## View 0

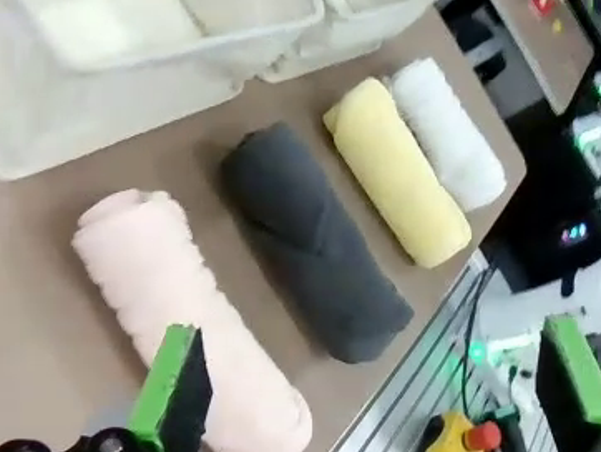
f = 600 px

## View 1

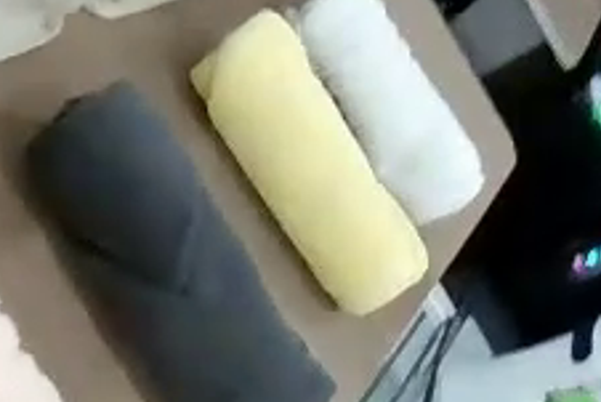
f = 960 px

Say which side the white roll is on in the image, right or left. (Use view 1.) right
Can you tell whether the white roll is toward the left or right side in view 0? right
